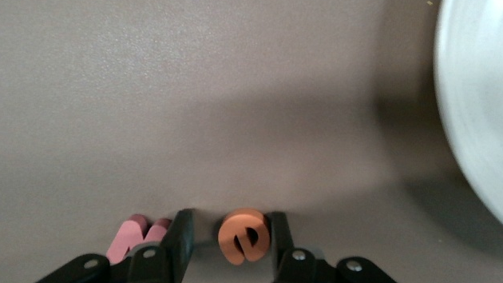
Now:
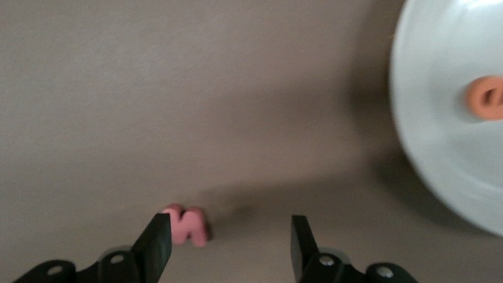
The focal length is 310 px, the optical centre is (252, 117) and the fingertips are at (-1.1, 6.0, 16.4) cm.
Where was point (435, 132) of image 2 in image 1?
[491, 143]
